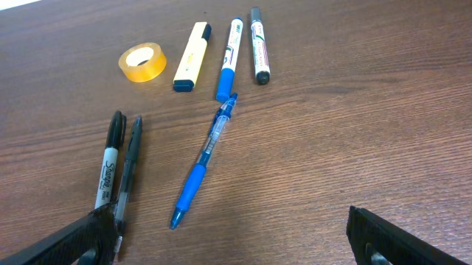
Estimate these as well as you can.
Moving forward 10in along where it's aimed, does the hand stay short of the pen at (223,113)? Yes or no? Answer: No.
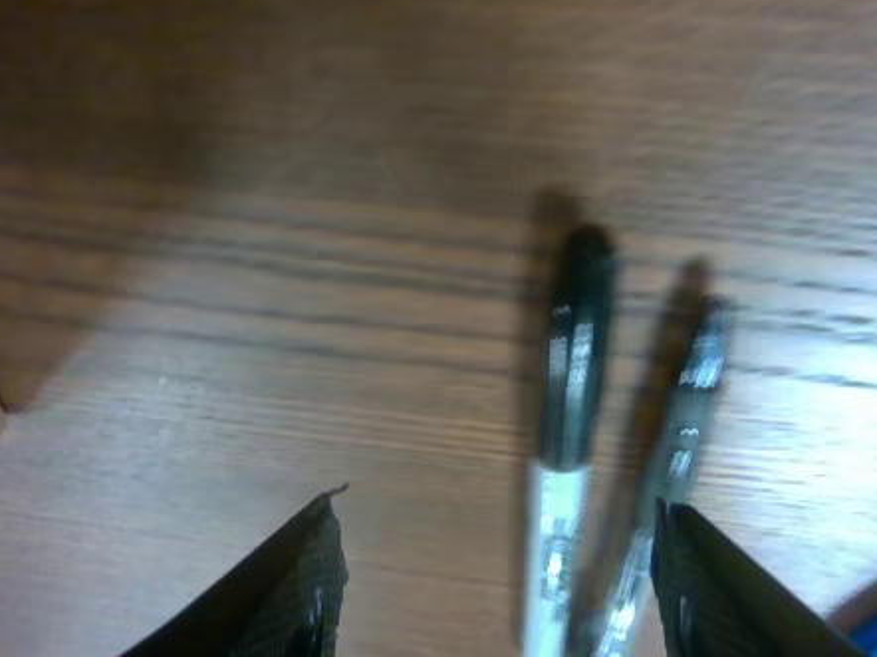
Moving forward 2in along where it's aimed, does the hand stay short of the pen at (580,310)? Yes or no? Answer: No.
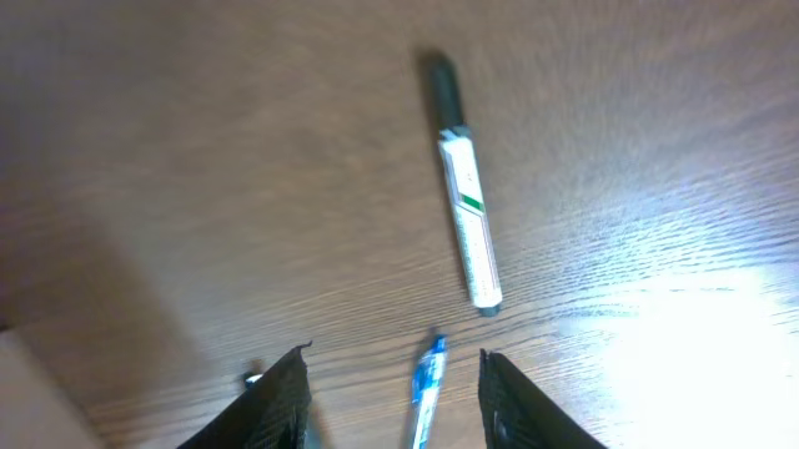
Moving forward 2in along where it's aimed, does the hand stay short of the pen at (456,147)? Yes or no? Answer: Yes.
